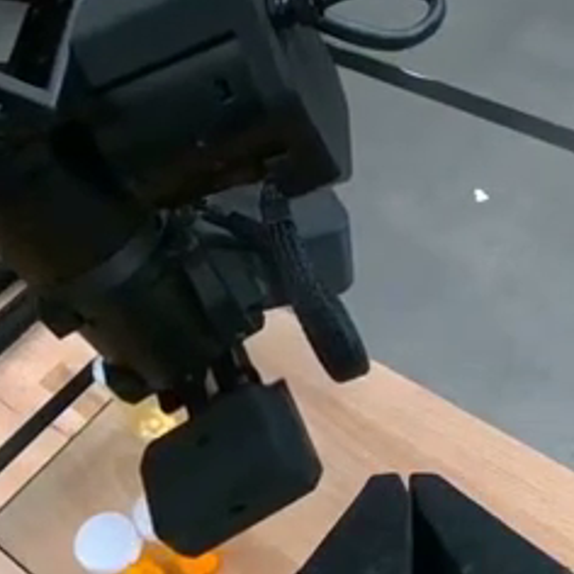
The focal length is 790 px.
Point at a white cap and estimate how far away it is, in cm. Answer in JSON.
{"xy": [108, 548], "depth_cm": 32.7}
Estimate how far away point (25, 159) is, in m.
0.243
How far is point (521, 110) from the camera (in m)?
2.049
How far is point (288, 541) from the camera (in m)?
0.385
